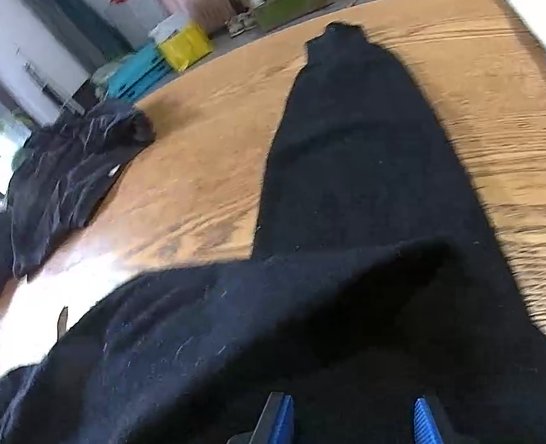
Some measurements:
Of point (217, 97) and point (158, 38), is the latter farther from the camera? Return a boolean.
True
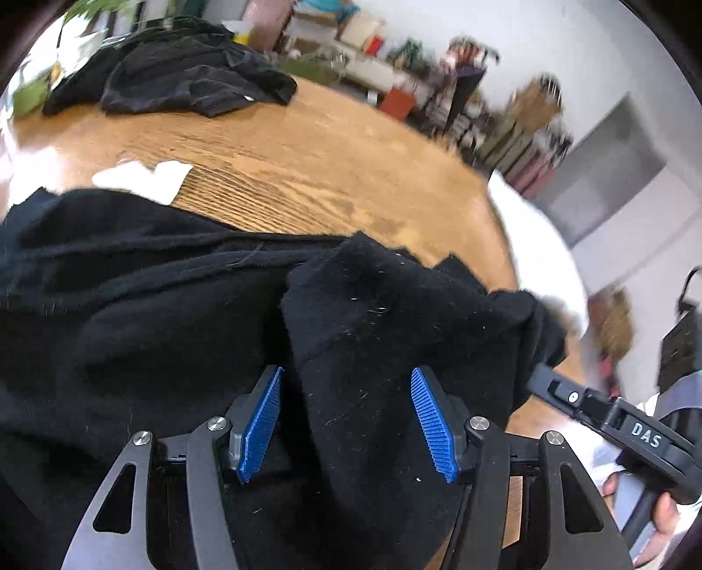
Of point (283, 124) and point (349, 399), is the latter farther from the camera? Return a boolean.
False
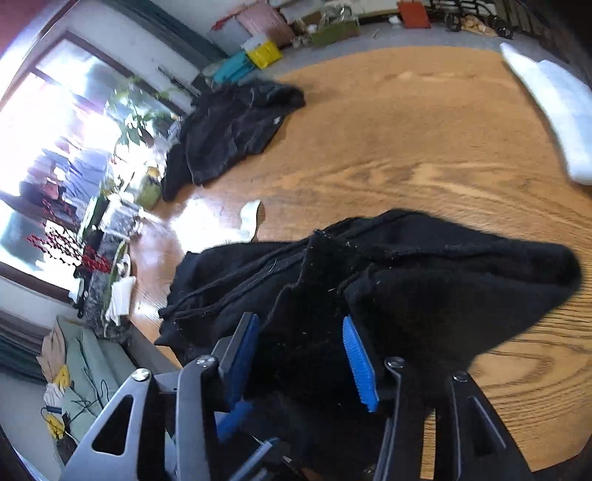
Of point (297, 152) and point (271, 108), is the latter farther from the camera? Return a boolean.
True
